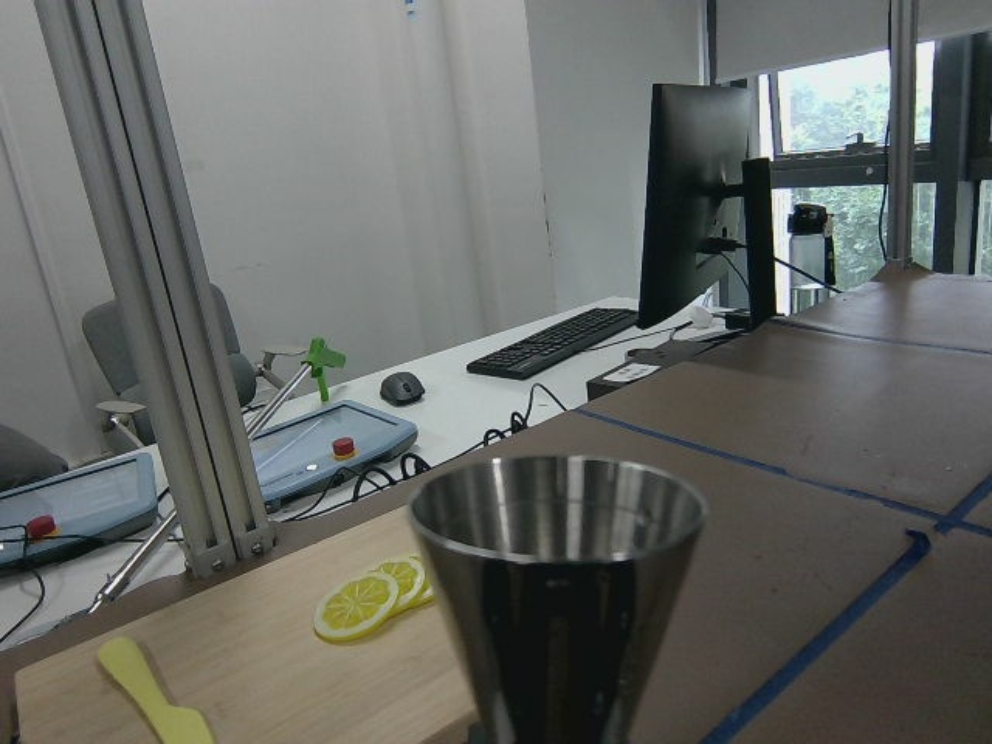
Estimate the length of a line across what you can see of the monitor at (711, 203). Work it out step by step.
Physical size: about 30.4 cm
Endpoints: (707, 287), (718, 88)
Apparent size = sqrt((718 - 707)^2 + (287 - 88)^2) = 199 px
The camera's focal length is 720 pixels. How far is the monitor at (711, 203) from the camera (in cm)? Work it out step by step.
Depth = focal length * physical size / apparent size = 720 * 30.4 / 199 = 110.0 cm
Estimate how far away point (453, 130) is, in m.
2.700
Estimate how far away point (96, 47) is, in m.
0.471
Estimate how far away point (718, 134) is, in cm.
108.8
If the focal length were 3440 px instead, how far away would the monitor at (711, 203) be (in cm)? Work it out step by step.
Depth = focal length * physical size / apparent size = 3440 * 30.4 / 199 = 525.5 cm
